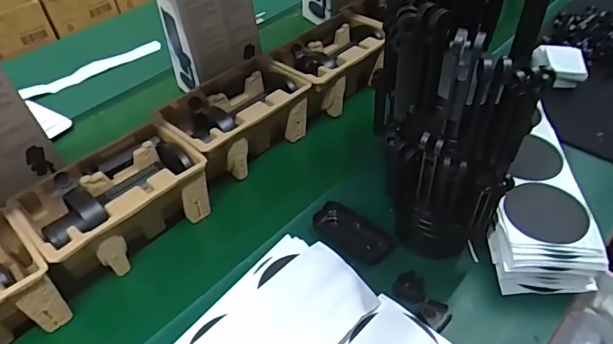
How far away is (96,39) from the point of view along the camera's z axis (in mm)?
1257

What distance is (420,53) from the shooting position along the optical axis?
16.08 inches

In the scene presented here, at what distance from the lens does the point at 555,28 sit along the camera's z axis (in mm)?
1003

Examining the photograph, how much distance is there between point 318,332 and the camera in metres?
0.479

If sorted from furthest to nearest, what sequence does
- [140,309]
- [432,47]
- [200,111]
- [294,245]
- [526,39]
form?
[200,111] > [140,309] > [294,245] > [526,39] > [432,47]

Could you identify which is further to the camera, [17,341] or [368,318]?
[17,341]

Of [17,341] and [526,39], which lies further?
[17,341]

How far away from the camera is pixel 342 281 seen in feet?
1.696

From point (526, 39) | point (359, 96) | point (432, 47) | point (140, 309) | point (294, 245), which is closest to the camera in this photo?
point (432, 47)

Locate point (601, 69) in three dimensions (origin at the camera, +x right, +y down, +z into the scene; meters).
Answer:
(0.576, -0.200, 0.892)

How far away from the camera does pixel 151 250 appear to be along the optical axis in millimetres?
642

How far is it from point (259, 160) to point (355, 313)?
1.161ft

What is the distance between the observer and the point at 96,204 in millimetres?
577

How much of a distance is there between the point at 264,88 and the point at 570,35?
0.647 metres

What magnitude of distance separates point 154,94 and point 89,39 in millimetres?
483

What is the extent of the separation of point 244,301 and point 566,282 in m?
0.395

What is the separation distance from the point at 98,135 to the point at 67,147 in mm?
59

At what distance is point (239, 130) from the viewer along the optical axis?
667 millimetres

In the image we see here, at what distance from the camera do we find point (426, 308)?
545mm

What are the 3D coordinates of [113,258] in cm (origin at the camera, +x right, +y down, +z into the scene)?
(-25.3, 11.3, 59.9)

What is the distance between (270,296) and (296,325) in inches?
1.83

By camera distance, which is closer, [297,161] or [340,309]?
[340,309]

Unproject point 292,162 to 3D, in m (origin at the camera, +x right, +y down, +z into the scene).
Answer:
(-0.024, -0.015, 0.775)
